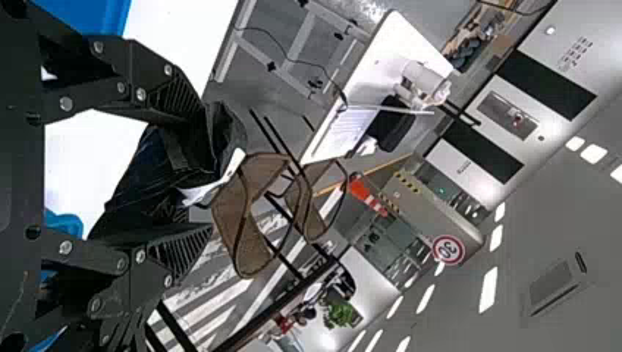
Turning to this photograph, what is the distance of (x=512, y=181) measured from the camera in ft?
24.947

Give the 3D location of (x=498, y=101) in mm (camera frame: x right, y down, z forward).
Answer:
(4406, -1718, 7465)

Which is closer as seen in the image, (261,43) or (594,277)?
(261,43)

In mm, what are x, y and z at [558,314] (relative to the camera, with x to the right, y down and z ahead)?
(2394, 1366, 3058)

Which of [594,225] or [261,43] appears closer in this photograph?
[261,43]

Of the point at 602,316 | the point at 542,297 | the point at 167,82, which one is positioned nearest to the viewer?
the point at 167,82

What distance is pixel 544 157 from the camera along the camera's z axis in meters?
7.169

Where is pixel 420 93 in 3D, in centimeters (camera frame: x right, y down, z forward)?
(46.0, -34.5, 134.4)

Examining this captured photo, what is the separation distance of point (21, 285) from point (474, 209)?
919.6 cm

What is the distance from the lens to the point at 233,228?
150.3 centimetres

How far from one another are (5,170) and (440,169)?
8983mm

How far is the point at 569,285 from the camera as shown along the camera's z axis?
3.212 m

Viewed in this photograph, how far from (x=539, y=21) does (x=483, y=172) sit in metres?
3.480

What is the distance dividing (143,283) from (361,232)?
30.317ft

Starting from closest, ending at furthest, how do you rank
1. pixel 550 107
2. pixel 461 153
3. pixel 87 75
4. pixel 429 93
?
pixel 87 75 → pixel 429 93 → pixel 550 107 → pixel 461 153

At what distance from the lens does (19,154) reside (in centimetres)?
9.0

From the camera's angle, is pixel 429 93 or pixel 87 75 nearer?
pixel 87 75

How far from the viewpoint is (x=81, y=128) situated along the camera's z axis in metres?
0.404

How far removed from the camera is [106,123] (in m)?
0.428

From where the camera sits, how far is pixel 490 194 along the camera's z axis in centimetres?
791.1

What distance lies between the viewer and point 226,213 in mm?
1524

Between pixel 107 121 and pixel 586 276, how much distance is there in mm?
4167

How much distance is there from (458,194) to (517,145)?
70.56 inches
